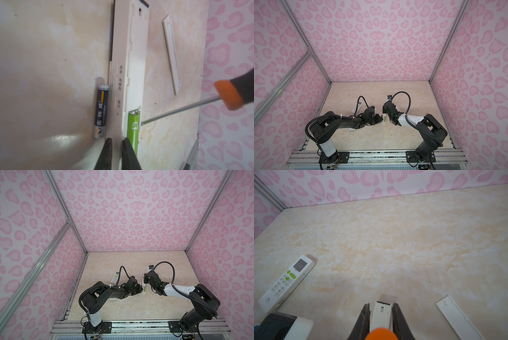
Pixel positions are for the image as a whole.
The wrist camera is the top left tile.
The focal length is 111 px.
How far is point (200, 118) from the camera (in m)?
0.538
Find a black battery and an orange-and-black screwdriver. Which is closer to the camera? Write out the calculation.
Black battery: pixel (101, 112), depth ≈ 9.6 cm
Orange-and-black screwdriver: pixel (228, 95), depth ≈ 6.8 cm
Comparison: 6.8 < 9.6
Closer to the camera: orange-and-black screwdriver
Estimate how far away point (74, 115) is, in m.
0.085
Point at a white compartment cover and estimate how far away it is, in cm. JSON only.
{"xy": [171, 54], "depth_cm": 20.7}
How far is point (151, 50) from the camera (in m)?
0.158
